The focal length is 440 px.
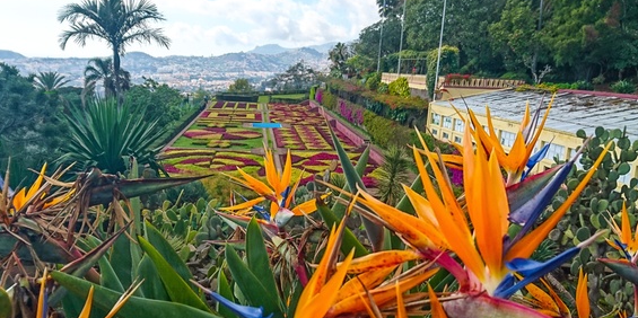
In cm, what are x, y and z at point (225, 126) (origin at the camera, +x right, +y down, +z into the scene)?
(-500, -172, 2374)

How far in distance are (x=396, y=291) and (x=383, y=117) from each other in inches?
723

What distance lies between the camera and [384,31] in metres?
38.5

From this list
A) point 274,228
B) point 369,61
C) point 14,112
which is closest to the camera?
point 274,228

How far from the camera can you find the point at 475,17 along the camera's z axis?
25.7 meters

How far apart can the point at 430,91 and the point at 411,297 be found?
21070 mm

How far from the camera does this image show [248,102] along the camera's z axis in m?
36.9

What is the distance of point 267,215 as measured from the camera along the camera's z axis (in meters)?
1.16

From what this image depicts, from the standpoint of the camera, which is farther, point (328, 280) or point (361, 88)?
point (361, 88)

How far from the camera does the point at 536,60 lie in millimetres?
23418

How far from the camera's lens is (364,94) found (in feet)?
75.2

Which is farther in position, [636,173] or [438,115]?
[438,115]

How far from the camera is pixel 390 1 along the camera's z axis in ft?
139

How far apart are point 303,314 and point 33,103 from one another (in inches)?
481

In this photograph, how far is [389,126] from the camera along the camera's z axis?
16.7 m

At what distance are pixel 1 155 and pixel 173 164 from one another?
722 centimetres

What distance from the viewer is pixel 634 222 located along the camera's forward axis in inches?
78.8

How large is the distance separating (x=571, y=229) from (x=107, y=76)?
26.2 m

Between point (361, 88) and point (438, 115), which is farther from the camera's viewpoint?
point (361, 88)

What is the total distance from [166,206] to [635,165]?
671cm

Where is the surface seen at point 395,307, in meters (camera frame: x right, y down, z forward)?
(0.09, 0.16, 0.48)

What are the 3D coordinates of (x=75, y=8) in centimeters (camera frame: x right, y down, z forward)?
(-1058, -655, 1951)

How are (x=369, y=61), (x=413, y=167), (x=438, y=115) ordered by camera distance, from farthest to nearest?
(x=369, y=61) > (x=438, y=115) > (x=413, y=167)
